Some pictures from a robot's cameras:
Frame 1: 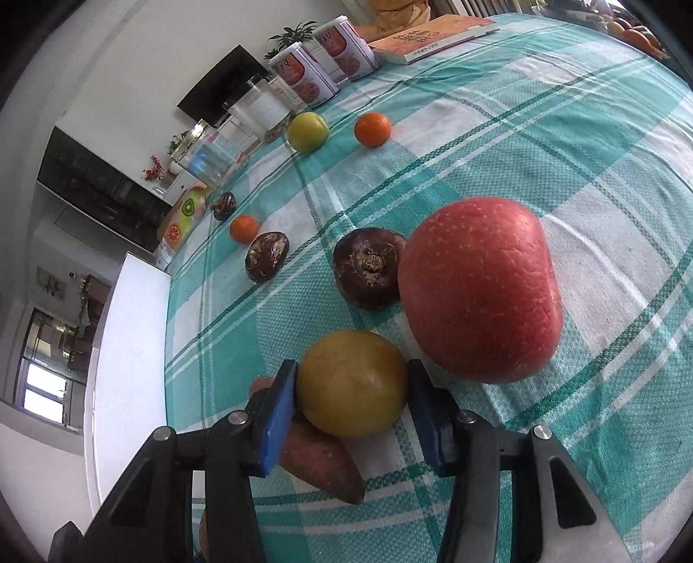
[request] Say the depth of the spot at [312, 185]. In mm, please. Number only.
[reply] 247
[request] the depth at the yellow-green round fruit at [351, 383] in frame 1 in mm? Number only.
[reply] 95
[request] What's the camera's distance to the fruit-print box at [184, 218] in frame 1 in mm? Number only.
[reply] 413
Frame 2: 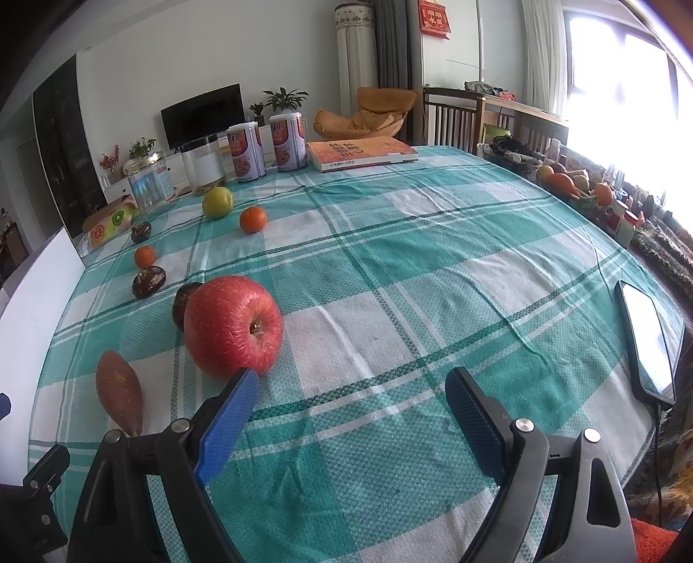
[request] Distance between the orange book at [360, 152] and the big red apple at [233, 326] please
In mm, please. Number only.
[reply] 469
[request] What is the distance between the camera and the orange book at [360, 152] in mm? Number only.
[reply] 478
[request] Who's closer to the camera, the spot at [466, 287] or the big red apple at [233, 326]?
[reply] big red apple at [233, 326]
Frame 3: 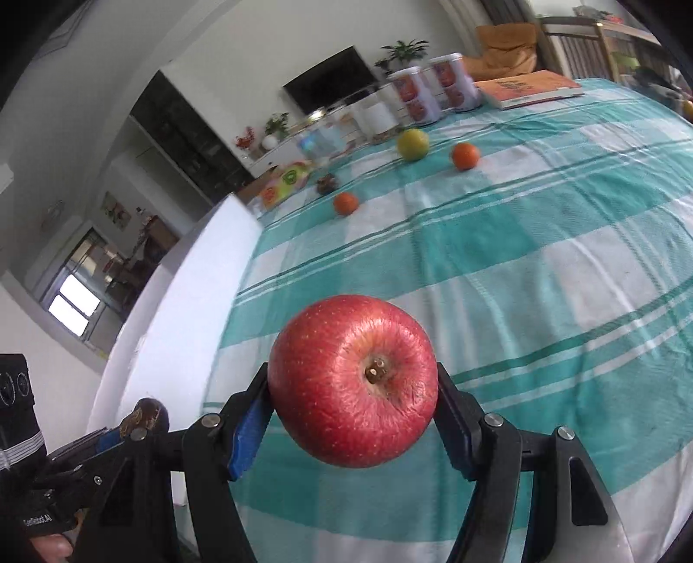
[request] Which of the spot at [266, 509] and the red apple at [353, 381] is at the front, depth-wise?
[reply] red apple at [353, 381]
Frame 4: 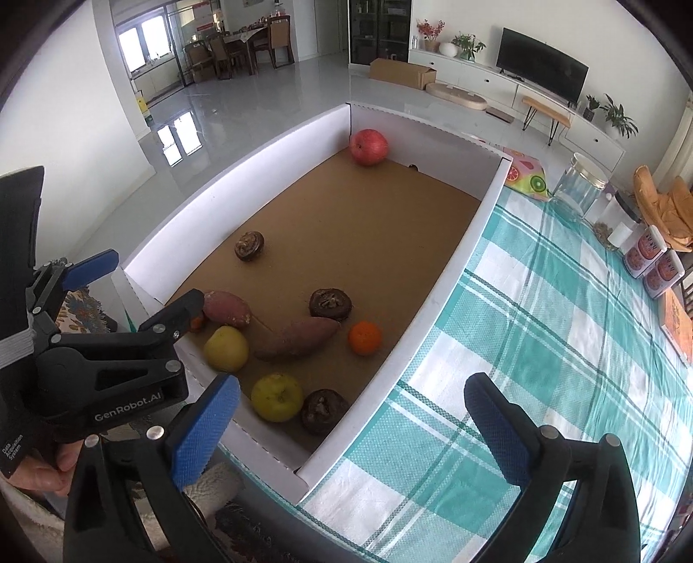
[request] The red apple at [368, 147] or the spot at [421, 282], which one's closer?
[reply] spot at [421, 282]
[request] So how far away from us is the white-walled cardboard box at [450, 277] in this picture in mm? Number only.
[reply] 213
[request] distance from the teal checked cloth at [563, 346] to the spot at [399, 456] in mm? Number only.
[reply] 268
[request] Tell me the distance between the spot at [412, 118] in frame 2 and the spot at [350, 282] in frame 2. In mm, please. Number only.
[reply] 2489
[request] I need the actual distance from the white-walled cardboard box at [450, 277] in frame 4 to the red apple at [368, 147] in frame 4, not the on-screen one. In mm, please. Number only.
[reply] 301
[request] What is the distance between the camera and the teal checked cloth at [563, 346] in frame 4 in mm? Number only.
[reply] 280
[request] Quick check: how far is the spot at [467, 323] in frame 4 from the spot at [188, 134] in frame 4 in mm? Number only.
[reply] 2703
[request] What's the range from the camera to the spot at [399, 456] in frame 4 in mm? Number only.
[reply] 234
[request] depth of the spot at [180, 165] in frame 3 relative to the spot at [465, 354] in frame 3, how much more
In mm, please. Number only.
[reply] 2508
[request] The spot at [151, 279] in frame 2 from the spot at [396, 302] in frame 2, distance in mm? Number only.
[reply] 262
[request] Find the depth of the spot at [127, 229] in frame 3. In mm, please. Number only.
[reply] 3356
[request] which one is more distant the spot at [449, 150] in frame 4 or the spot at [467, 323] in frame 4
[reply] spot at [449, 150] in frame 4
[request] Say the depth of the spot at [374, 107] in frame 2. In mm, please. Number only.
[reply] 1896
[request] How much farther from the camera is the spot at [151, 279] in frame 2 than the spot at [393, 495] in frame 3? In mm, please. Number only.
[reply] 117
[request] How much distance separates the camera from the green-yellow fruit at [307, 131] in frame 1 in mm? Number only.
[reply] 255
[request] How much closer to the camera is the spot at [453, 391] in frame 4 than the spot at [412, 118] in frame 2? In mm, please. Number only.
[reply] 1749
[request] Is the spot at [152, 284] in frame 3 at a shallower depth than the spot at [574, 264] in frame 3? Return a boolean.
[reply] false
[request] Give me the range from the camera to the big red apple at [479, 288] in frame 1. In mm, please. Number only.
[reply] 66
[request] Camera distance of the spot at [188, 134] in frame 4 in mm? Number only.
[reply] 1786
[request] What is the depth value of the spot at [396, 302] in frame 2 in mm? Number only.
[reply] 215
